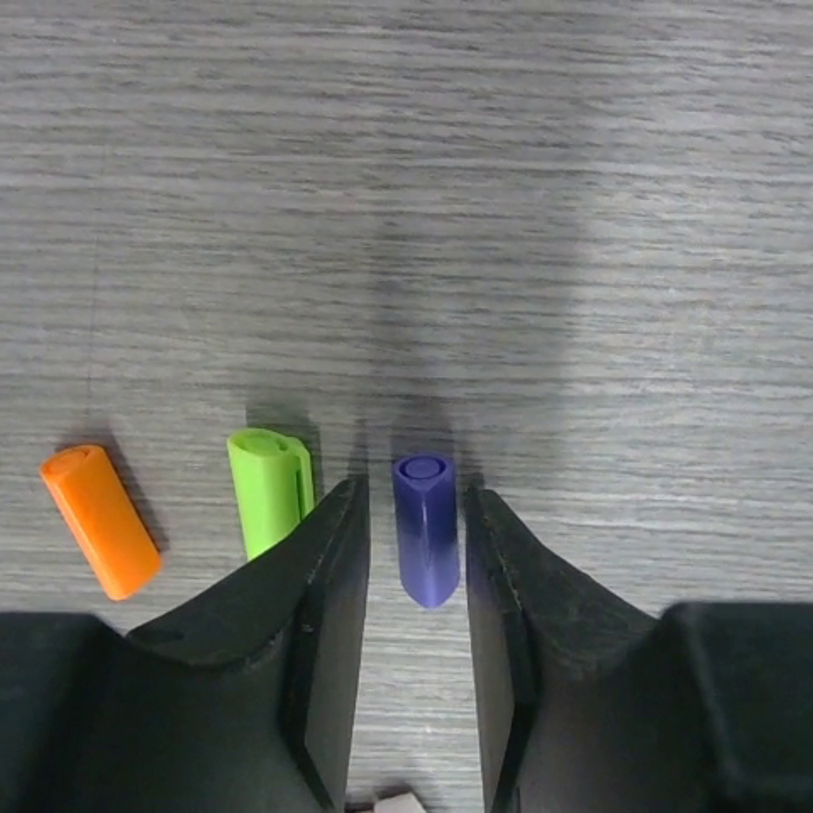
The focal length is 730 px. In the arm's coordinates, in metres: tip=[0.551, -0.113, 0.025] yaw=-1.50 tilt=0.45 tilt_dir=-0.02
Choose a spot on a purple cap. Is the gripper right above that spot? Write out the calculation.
Purple cap: pixel (424, 473)
Spot straight below the gripper: (414, 498)
Offset right in the image ≈ 0.003 m
Offset up in the image ≈ 0.009 m
Image right, in the arm's axes = (cos(yaw), sin(yaw)) = (cos(-1.50), sin(-1.50)) = (0.071, -0.997)
Image up, in the arm's axes = (-sin(yaw), cos(yaw)) = (0.997, 0.071)
Move = offset right × image right + offset up × image up = 0.003 × (0.071, -0.997) + 0.009 × (0.997, 0.071) = (0.009, -0.002) m
Goal = tip + move = (0.551, -0.113) + (0.009, -0.002) = (0.560, -0.115) m
Length of the move = √(0.009² + (-0.002)²) = 0.009 m
Lined up (within 0.02 m)? 0.009 < 0.02, so yes
